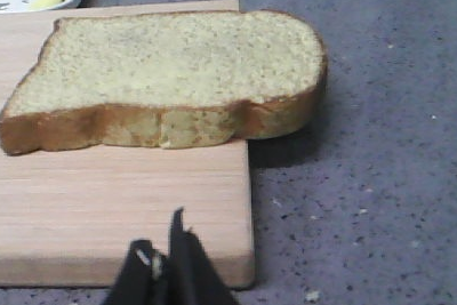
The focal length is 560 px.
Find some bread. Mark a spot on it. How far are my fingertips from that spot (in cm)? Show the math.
Where the fingertips would meet: at (169, 280), depth ≈ 11.7 cm
Bread: at (170, 75), depth ≈ 25.6 cm
Ahead = object depth - fingertip depth = 25.6 - 11.7 = 13.9 cm
Right of the fingertips ≈ 0.4 cm
Down from the fingertips ≈ -5.5 cm
Total distance = √(ahead² + right² + down²) = √(13.9² + 0.4² + (-5.5)²) = 15.0 cm
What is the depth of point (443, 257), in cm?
19.4
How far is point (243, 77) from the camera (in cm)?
24.8
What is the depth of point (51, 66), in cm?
27.6
